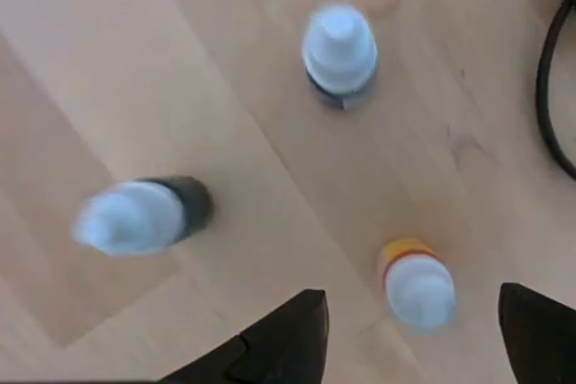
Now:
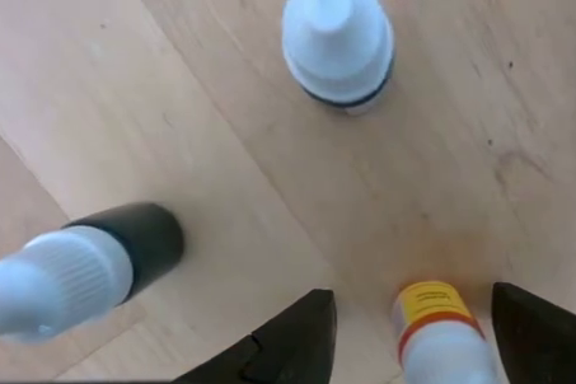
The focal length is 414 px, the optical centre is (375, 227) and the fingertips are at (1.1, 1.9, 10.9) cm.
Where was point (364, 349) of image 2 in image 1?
[355, 296]
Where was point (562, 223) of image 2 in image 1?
[505, 194]
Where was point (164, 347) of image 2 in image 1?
[192, 297]
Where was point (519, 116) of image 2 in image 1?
[469, 112]
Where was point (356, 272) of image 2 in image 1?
[348, 236]
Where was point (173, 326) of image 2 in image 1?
[200, 279]
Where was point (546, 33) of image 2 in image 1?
[489, 52]
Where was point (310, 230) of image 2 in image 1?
[311, 201]
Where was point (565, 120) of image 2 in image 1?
[503, 115]
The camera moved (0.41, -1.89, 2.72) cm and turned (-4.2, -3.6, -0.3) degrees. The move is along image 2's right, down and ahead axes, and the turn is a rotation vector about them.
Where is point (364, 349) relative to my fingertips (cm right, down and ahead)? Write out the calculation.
Same point in image 1: (355, 296)
Lens distortion: small
Without the rotation = (355, 296) rotated by (4.2, 3.6, 0.3) degrees = (381, 265)
Shift in y = 265 - 349 = -84 px
Pixels from centre = 265 - 227 = 38 px
Depth = (focal length * move down - pixels from centre * move ahead) / shift = (414 * (-1.89) - 38 * 2.72) / (-84) = (-782.46 - 103.36) / (-84) = -885.82 / (-84) = 10.5 cm
Right of the camera = (x - centre x) * depth / focal length = (364 - 375) * 10.5 / 414 = -0.3 cm
Down from the camera = (y - centre y) * depth / focal length = (349 - 227) * 10.5 / 414 = 3.1 cm
Offset = (right, down, depth) - fingertips = (-0.3, 3.1, 10.5) - (1.1, 1.9, 10.9) = (-1.4, 1.2, -0.4) cm
Would the fingertips close on that exact spot? maybe
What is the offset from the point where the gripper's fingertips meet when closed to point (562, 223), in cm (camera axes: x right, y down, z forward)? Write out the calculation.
Same point in image 1: (505, 194)
Lens distortion: small
Without the rotation = (505, 194) rotated by (4.2, 3.6, 0.3) degrees = (536, 163)
Shift in y = 163 - 223 = -60 px
Pixels from centre = 163 - 227 = -64 px
Depth = (focal length * move down - pixels from centre * move ahead) / shift = (414 * (-1.89) - (-64) * 2.72) / (-60) = (-782.46 - (-174.08)) / (-60) = -608.38 / (-60) = 10.1 cm
Right of the camera = (x - centre x) * depth / focal length = (562 - 375) * 10.1 / 414 = 4.6 cm
Down from the camera = (y - centre y) * depth / focal length = (223 - 227) * 10.1 / 414 = -0.1 cm
Offset = (right, down, depth) - fingertips = (4.6, -0.1, 10.1) - (1.1, 1.9, 10.9) = (3.5, -2.0, -0.8) cm
Would the fingertips close on that exact spot? no
